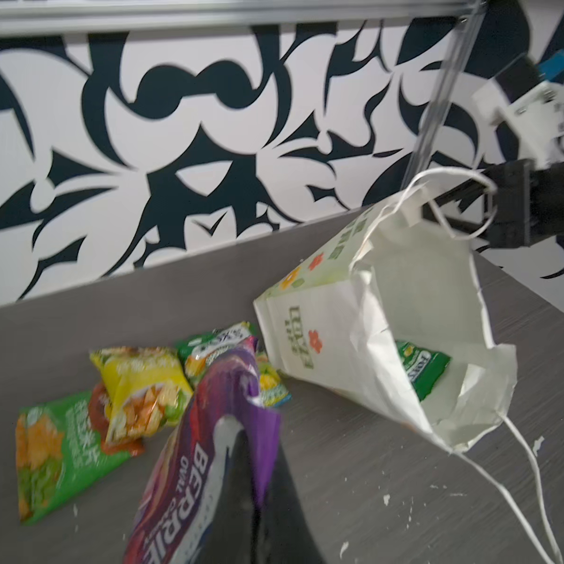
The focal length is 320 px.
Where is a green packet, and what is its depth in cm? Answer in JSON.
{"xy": [62, 459], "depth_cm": 37.8}
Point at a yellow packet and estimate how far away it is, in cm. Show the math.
Location: (144, 379)
Edges: (109, 396), (187, 382)
Size in the image = √((187 − 109)² + (396 − 382)²) = 79 px
True size ≈ 9.8 cm
Distance from the camera = focal length × true size ÷ size in the image = 320 × 9.8 ÷ 79 = 39.7 cm
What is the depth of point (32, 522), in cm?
35.8
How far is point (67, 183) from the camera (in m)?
0.548
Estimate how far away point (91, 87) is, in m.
0.487
